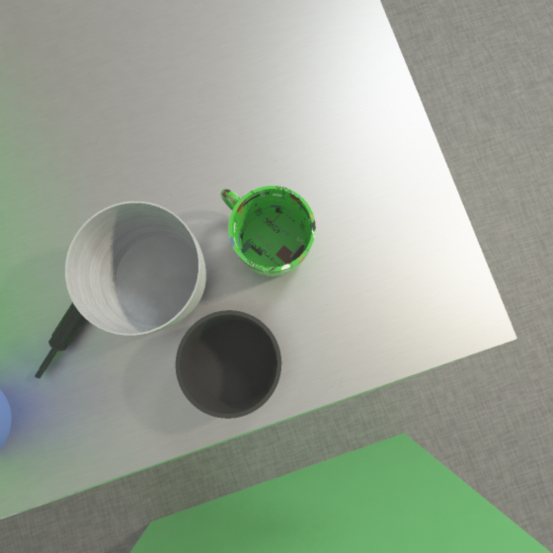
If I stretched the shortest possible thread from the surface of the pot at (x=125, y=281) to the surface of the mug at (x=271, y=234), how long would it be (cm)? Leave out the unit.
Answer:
3.0
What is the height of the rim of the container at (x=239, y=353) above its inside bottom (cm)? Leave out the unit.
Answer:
5.4
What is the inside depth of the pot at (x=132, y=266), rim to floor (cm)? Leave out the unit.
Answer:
9.0
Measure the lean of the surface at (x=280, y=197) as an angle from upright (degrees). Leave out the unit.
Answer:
2
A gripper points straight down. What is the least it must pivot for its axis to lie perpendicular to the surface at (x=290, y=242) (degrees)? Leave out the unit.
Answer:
0
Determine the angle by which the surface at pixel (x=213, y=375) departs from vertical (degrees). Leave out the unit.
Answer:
90
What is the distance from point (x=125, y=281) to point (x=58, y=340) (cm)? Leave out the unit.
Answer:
9.1
